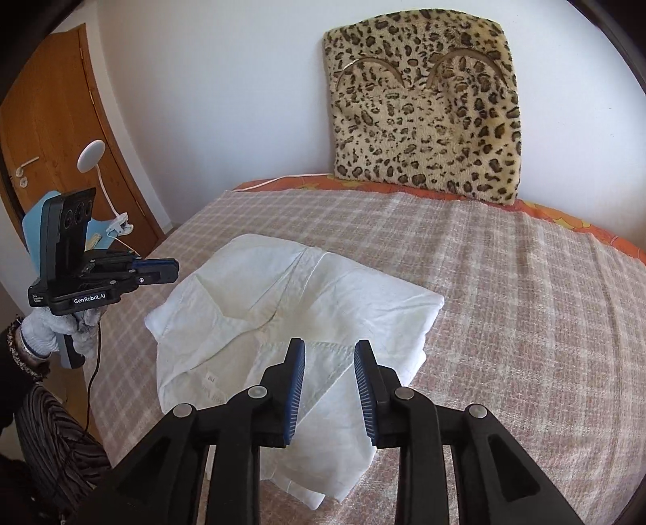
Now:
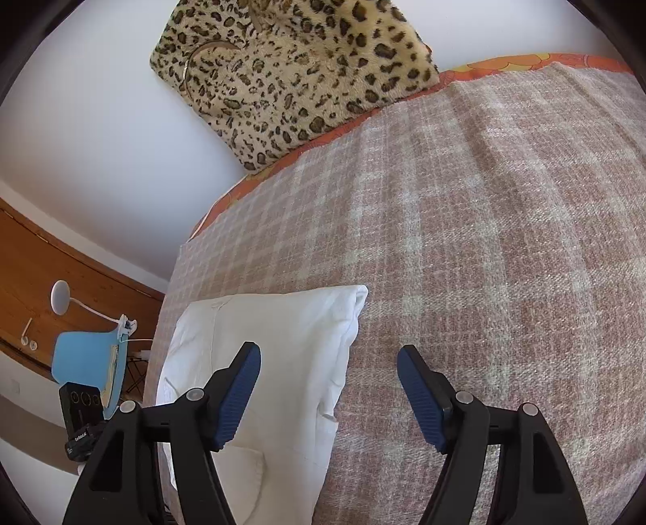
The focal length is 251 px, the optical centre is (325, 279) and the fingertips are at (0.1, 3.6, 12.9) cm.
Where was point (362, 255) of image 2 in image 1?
[440, 281]
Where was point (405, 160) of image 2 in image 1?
[477, 242]
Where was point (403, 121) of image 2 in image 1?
[482, 218]
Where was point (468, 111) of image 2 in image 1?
[524, 236]
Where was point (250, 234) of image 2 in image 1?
[334, 222]
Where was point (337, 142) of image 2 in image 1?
[429, 202]
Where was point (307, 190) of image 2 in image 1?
[399, 220]
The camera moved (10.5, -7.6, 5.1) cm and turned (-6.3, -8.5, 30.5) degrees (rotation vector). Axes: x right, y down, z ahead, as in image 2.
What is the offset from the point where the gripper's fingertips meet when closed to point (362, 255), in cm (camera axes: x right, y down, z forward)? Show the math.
In image 1: (440, 281)
Lens distortion: too large to triangulate
Depth by eye: about 16.8 cm
Right of the camera = (x - centre x) * depth / focal length = (362 - 325) * 16.8 / 251 = 2.5 cm
Down from the camera = (y - centre y) * depth / focal length = (255 - 279) * 16.8 / 251 = -1.6 cm
Offset = (right, down, depth) - fingertips = (2.5, -1.6, 16.8) - (0.1, 3.6, 12.9) = (2.4, -5.2, 3.9) cm
Would the fingertips close on that exact spot? no
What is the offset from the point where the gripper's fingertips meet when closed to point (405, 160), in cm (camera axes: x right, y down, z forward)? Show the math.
In image 1: (477, 242)
Lens distortion: too large to triangulate
Depth by eye: about 18.1 cm
Right of the camera: about 6.5 cm
Down from the camera: about -9.8 cm
Offset = (right, down, depth) - fingertips = (6.5, -9.8, 18.1) - (0.1, 3.6, 12.9) = (6.4, -13.4, 5.2) cm
Would the fingertips close on that exact spot? no
